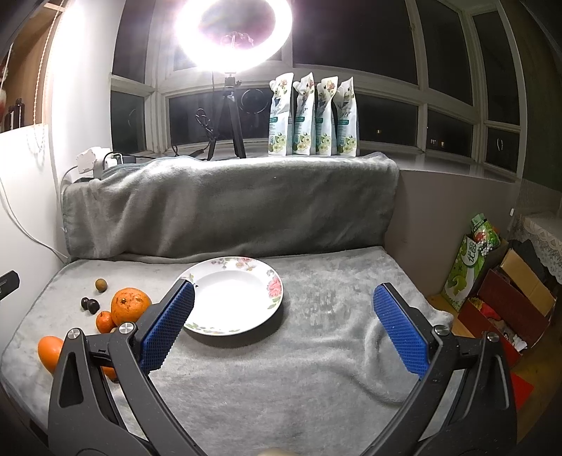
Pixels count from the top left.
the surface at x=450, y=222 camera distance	492 millimeters
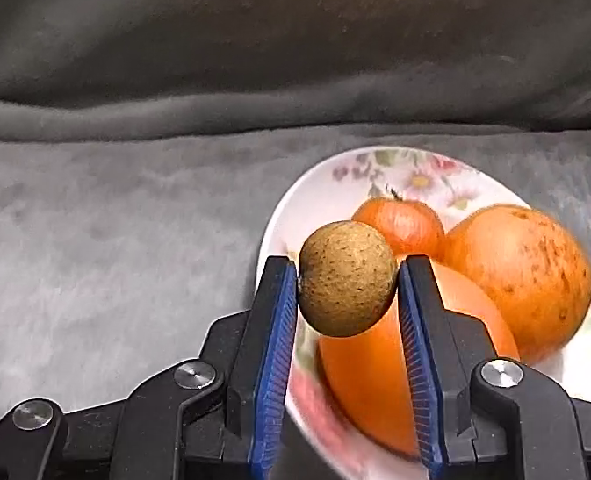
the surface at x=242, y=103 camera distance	260 millimeters
